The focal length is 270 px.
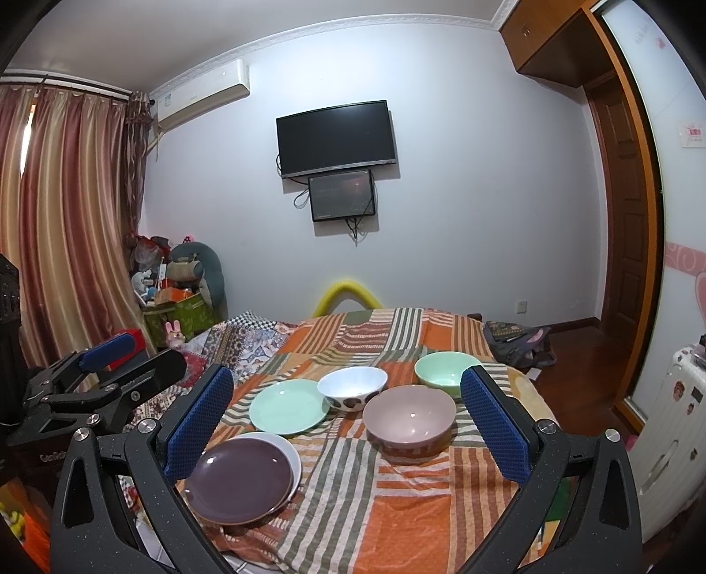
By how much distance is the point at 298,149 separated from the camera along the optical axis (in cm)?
155.3

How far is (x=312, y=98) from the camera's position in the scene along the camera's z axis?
1.506m

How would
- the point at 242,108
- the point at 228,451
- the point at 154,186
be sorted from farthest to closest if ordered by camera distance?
the point at 154,186 → the point at 242,108 → the point at 228,451

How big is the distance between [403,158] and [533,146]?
3.243ft

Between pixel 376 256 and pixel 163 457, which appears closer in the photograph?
pixel 163 457

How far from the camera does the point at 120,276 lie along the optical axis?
142.6cm

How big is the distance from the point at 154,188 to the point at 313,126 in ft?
4.857

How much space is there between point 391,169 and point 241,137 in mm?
1096

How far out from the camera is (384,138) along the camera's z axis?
147.5 cm

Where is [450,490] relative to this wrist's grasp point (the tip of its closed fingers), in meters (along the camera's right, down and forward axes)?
(0.150, 0.248, 0.167)

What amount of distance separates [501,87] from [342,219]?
1570 millimetres

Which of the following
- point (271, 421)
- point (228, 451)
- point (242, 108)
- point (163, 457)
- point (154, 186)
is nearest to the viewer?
point (163, 457)

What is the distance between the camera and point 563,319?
5.480 feet

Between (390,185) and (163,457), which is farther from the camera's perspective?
(390,185)

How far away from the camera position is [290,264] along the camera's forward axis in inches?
71.95

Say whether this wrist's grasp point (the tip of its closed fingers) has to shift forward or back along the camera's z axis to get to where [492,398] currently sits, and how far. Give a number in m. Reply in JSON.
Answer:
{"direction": "back", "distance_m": 0.041}

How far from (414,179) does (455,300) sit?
0.836 metres

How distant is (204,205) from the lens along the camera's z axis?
1.796 meters

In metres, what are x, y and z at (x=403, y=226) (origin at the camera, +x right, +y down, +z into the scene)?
(0.368, -0.425, 1.667)

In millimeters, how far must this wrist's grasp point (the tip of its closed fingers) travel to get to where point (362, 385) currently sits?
470

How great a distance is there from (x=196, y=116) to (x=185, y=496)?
7.846 ft

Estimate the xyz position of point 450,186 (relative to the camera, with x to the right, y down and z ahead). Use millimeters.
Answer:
(672, -685, 1556)

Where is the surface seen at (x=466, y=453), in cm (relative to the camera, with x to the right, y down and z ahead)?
(18.8, 24.8, 34.0)

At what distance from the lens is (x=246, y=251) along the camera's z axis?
72.58 inches

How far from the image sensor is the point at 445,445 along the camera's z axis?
36.8 centimetres

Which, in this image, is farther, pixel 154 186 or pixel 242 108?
pixel 154 186

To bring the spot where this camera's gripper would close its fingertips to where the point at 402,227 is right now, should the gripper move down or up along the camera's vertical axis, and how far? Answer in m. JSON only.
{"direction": "up", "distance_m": 0.456}
